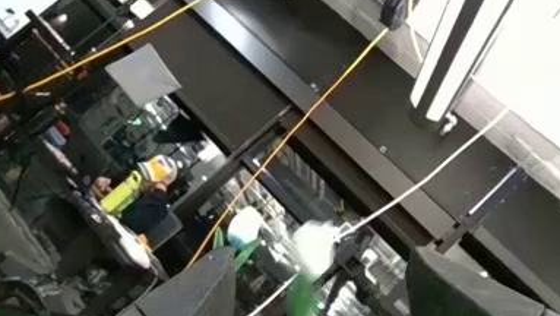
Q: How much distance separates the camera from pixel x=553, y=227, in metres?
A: 3.431 m
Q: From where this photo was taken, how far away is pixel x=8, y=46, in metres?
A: 2.359 m
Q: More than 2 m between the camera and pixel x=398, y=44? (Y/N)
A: Y
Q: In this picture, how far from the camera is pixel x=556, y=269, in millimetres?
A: 3331 mm
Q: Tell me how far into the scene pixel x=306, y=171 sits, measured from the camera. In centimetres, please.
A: 377.9 cm
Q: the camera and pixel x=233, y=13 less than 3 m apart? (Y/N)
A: N
